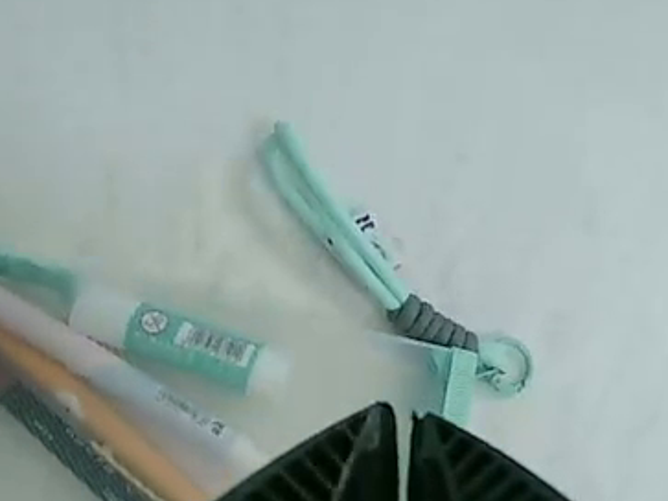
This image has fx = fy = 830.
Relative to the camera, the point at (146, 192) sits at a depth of 37.0 centimetres.
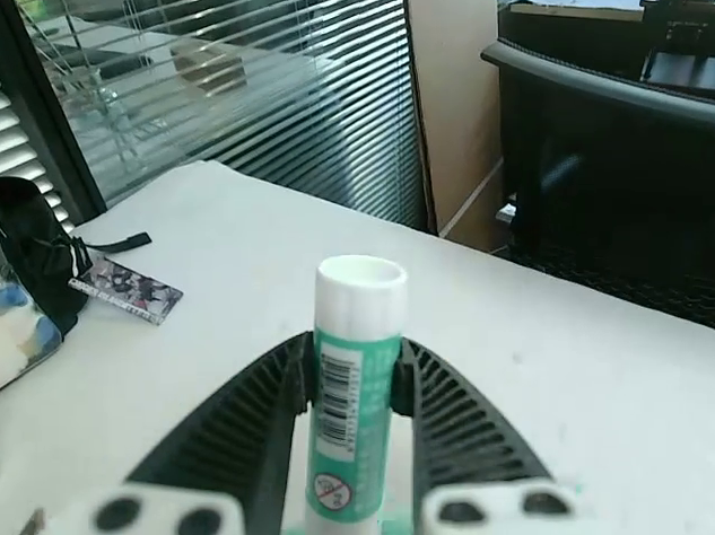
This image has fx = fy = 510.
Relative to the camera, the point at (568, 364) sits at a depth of 46.2 centimetres.
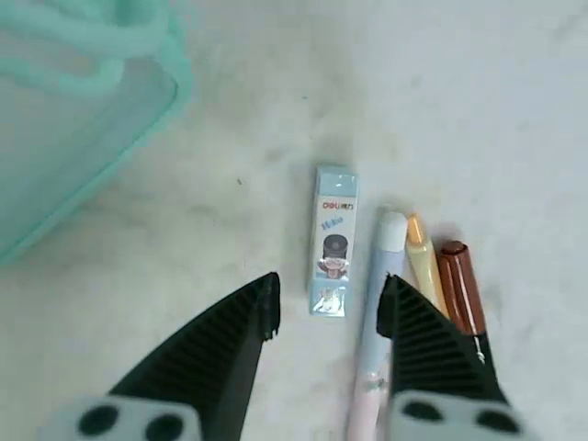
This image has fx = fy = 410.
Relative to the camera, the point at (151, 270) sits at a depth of 18.5 centimetres.
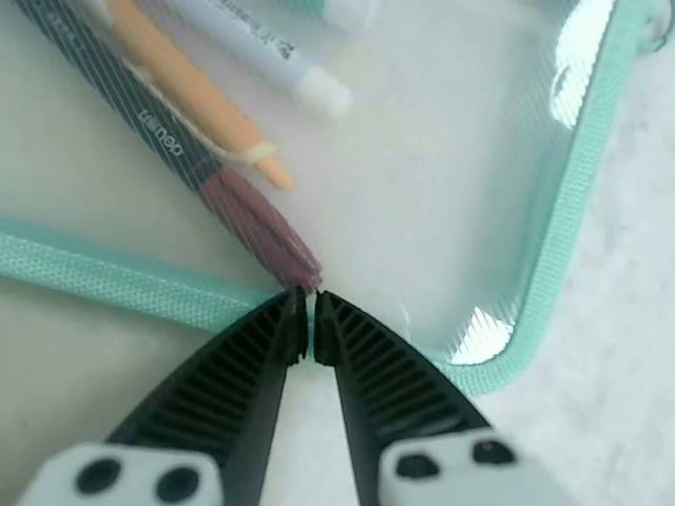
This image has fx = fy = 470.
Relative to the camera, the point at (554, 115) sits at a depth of 16.3 centimetres.
